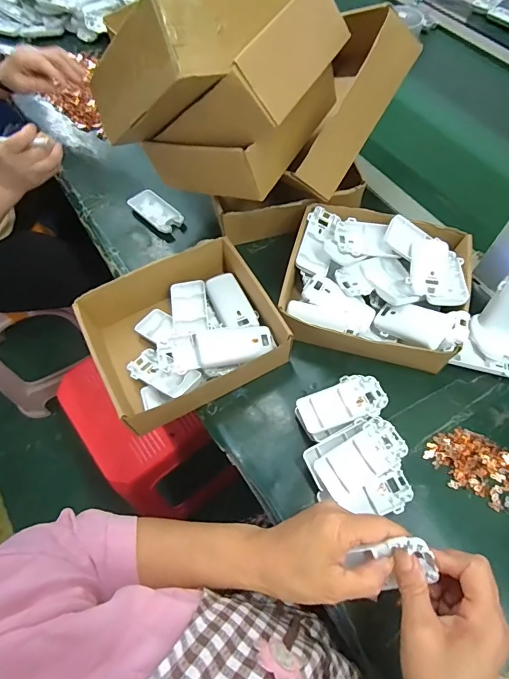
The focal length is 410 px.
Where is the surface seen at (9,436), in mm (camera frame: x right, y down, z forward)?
(-770, 305, 1280)

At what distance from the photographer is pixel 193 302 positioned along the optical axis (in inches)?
21.01

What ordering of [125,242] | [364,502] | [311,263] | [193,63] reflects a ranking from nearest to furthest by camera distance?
[193,63]
[364,502]
[311,263]
[125,242]

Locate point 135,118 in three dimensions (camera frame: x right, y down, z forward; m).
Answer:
(-0.127, -0.235, 0.434)

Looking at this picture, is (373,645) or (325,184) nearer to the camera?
(373,645)

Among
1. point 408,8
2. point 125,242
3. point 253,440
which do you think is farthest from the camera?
point 408,8

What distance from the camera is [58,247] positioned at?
94.1 cm

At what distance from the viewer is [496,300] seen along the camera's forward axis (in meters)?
0.477

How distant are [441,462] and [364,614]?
0.569ft

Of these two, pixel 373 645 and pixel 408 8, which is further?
pixel 408 8

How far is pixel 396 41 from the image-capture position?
458mm

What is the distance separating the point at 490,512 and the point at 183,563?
1.046 feet

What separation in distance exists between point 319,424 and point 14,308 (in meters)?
0.822

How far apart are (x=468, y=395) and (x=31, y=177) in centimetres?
70.7

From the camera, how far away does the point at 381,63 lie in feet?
1.524

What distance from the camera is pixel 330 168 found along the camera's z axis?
0.512 m

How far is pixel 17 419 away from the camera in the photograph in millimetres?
1295

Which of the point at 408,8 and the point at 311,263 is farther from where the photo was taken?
the point at 408,8

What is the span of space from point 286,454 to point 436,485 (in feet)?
0.538

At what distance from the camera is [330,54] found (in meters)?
0.446

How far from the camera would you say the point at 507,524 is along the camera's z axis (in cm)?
42.1

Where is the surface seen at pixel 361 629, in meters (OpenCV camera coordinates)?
(0.101, 0.275, 0.388)

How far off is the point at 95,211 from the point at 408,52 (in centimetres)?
49.2
